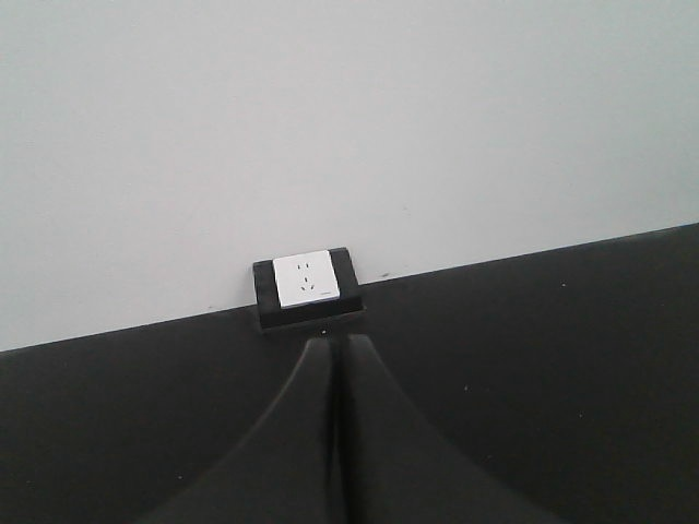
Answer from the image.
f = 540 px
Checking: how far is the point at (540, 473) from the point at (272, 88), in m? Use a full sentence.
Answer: The direct distance between the point at (540, 473) and the point at (272, 88) works out to 0.544 meters.
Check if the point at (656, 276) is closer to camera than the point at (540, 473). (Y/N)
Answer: N
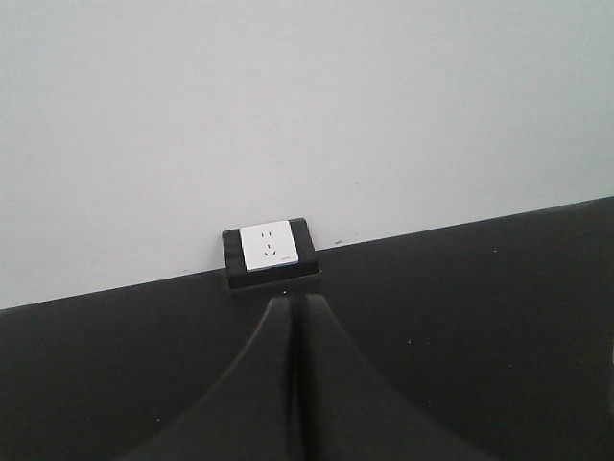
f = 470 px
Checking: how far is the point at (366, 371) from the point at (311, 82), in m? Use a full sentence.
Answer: The direct distance between the point at (366, 371) and the point at (311, 82) works out to 0.701 meters.
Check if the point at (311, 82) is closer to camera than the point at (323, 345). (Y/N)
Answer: N
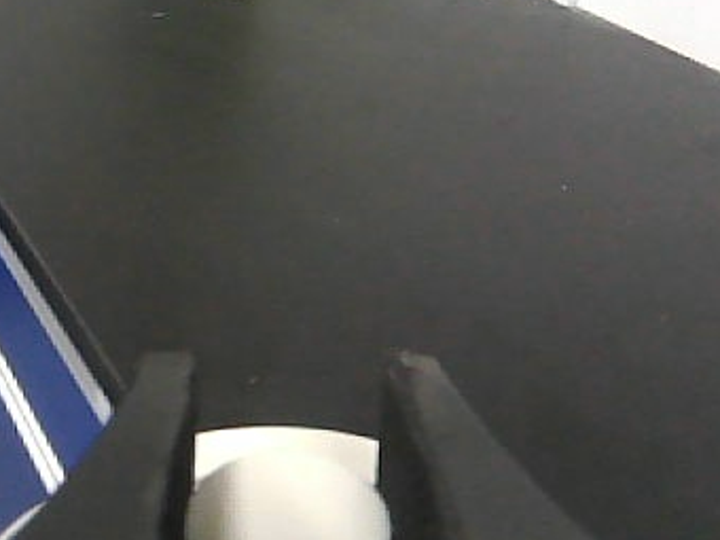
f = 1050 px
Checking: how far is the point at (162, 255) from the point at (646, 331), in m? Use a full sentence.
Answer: The direct distance between the point at (162, 255) and the point at (646, 331) works out to 0.305 meters.
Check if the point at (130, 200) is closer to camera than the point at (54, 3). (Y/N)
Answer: Y
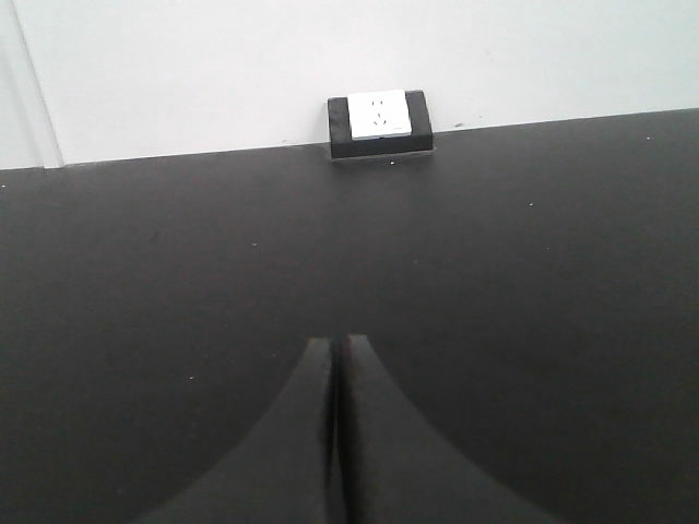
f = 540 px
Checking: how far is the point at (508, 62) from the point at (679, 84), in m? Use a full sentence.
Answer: The direct distance between the point at (508, 62) and the point at (679, 84) works out to 0.272 meters.
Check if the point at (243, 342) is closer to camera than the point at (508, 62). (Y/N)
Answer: Y
